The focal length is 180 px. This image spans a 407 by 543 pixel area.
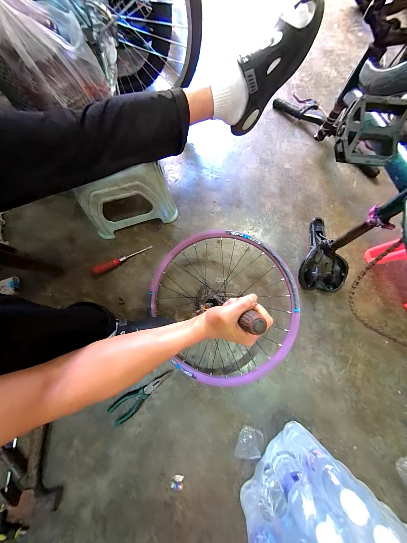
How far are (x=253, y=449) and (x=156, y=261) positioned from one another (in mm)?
599

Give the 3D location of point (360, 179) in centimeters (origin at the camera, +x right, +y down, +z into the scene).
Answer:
(60.3, -35.5, 71.0)

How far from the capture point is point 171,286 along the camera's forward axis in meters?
0.586

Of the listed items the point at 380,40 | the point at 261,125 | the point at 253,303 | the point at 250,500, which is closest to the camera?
the point at 253,303

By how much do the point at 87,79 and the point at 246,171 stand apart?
554 millimetres

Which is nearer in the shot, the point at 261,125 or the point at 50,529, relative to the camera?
the point at 50,529

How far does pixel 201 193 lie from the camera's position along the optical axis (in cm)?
70.5

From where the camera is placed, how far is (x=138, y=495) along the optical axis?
1.574 ft

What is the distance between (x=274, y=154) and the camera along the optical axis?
0.751 meters

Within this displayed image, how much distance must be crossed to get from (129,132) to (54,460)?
866mm

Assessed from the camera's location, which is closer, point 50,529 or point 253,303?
point 253,303

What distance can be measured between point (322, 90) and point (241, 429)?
139.3 cm

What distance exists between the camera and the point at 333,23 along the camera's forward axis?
38.11 inches

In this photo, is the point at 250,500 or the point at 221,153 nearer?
the point at 250,500

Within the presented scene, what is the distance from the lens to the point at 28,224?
2.147ft

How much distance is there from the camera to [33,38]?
0.425 meters

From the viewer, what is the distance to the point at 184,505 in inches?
18.44

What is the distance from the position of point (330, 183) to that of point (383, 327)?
53.1cm

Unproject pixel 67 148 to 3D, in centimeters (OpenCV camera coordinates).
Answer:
(-28.8, -26.0, 39.1)

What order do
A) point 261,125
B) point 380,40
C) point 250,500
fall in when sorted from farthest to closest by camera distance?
point 261,125
point 380,40
point 250,500

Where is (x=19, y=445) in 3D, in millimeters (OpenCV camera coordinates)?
(-489, 463, 492)

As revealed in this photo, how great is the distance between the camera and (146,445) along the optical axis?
1.652 feet

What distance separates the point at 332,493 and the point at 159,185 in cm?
76.5
